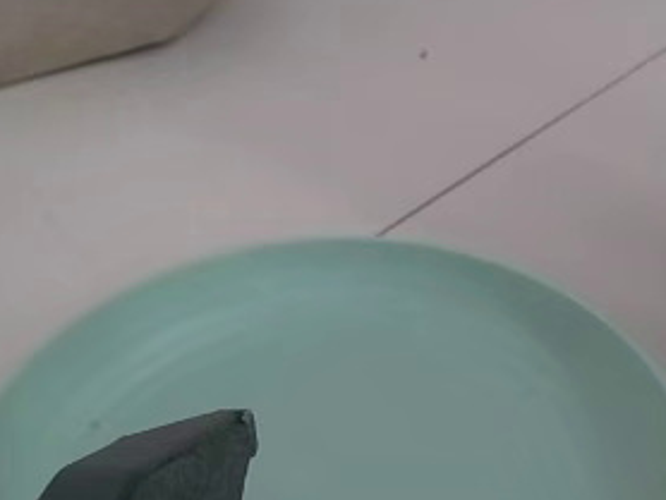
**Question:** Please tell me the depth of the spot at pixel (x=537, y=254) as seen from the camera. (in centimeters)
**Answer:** It's 34.9 cm away.

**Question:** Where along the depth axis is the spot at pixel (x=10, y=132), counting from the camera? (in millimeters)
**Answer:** I'd say 438 mm.

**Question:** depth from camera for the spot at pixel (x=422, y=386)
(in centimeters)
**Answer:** 28.8 cm, roughly.

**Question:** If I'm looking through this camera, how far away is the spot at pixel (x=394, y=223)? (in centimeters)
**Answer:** About 37.1 cm from the camera.

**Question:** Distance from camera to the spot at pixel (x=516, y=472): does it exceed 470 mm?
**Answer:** no

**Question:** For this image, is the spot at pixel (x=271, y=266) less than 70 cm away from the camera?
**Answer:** yes

